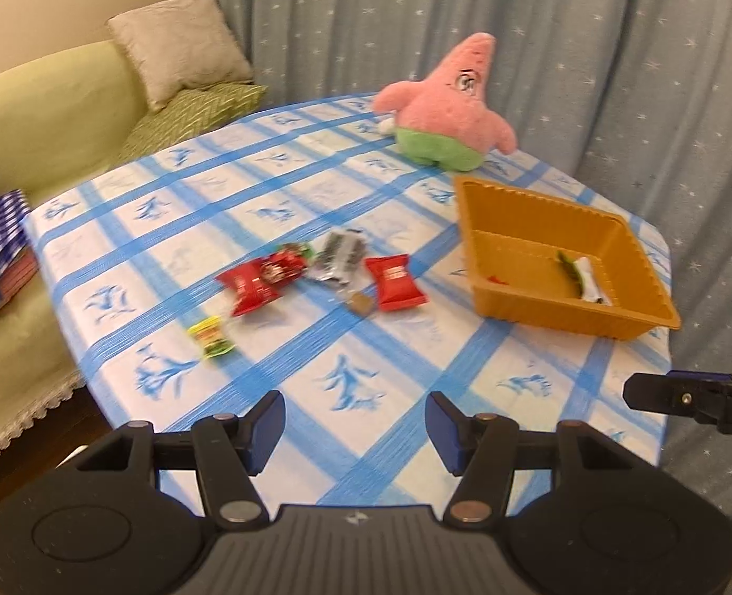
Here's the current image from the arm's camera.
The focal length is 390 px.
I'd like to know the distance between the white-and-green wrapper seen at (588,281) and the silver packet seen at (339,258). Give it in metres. 0.303
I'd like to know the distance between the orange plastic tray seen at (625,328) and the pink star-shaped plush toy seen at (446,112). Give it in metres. 0.397
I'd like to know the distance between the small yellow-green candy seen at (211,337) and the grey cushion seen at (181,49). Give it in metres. 1.200
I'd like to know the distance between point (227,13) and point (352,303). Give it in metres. 1.424
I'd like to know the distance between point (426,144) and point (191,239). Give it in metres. 0.382
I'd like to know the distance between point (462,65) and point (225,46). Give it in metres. 1.026
